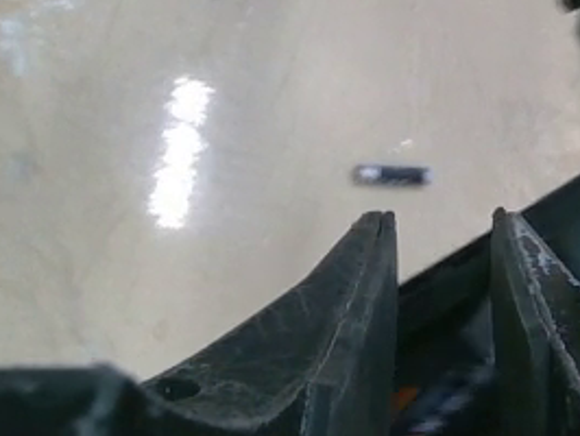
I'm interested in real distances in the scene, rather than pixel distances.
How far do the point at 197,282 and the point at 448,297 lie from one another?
0.283 metres

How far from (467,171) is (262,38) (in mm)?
137

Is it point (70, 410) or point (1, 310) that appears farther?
point (1, 310)

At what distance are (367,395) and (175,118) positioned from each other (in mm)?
350

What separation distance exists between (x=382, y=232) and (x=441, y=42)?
0.389m

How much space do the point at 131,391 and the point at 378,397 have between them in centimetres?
7.5

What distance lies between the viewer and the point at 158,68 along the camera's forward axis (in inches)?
17.26

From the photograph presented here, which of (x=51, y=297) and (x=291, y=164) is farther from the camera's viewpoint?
(x=291, y=164)

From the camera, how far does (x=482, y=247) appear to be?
0.484 feet

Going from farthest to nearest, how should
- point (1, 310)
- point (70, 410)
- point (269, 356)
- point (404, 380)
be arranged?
point (1, 310) → point (404, 380) → point (269, 356) → point (70, 410)

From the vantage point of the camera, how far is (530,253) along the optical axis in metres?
0.116

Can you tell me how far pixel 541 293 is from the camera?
0.332ft

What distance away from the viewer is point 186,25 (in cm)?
44.9

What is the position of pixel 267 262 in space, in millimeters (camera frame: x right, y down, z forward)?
(-10, 21, 434)

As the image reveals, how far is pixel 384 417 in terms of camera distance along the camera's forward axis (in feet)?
0.400

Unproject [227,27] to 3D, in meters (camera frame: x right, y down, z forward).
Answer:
(-0.032, -0.100, 0.456)

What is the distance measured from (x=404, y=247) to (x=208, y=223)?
0.105m

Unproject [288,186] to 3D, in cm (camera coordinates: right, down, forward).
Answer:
(0.0, -1.6, 44.7)

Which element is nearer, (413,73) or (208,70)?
(208,70)

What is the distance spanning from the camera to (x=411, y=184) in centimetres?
46.8

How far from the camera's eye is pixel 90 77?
1.399ft

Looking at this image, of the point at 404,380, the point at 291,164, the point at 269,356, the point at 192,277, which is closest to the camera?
the point at 269,356

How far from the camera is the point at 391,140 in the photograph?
0.472 m
